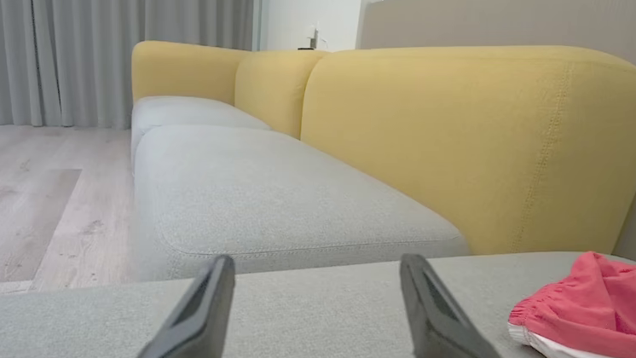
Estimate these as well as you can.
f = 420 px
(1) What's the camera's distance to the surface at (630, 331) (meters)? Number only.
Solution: 0.306
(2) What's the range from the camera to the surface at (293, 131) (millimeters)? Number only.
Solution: 1772
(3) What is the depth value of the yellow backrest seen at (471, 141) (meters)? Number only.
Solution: 0.839
